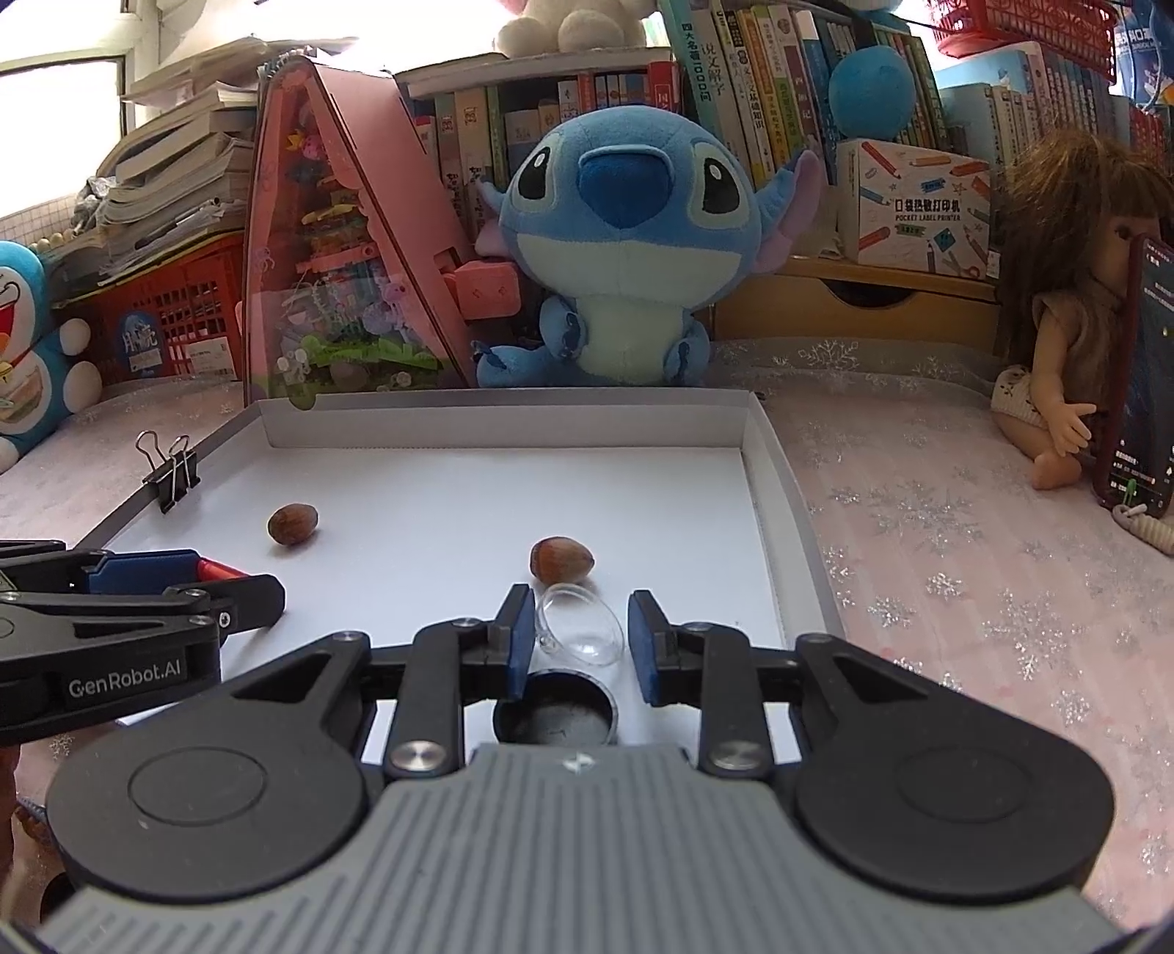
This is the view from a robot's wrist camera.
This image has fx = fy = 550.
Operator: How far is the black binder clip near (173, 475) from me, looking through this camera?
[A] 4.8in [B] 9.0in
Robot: [B]
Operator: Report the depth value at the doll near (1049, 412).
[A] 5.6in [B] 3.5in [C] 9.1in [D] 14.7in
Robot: [C]
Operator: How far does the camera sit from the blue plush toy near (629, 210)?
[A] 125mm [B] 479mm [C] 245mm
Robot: [C]
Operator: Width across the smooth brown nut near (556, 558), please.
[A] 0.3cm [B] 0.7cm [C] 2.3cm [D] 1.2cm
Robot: [C]
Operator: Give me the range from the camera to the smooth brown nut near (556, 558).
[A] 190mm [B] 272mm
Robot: [A]
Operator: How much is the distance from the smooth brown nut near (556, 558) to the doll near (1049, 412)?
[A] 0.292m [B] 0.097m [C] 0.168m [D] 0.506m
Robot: [A]
